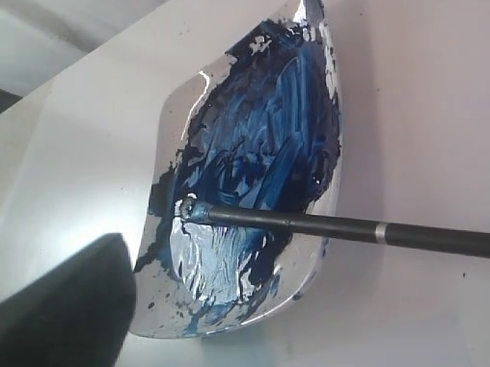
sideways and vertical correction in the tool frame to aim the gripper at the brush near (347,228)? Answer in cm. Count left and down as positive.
-1.8, 4.2
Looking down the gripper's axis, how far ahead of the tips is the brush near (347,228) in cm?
8.7
